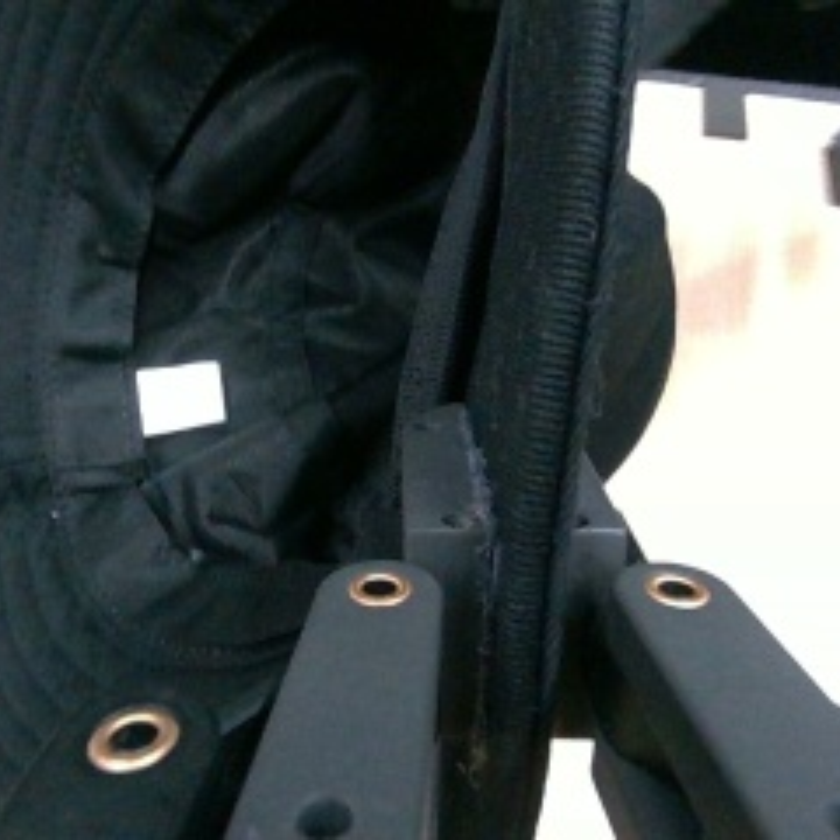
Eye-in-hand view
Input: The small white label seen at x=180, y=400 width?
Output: 0.027 metres
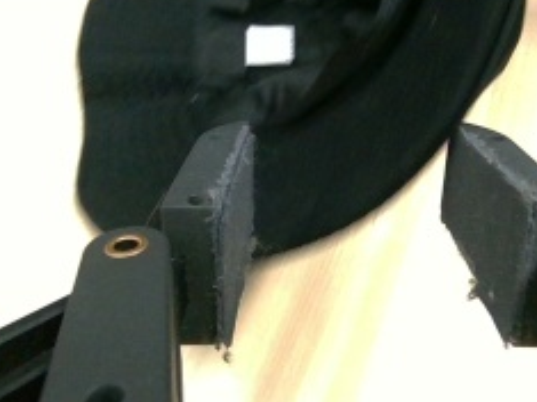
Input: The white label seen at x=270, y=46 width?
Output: 0.029 metres
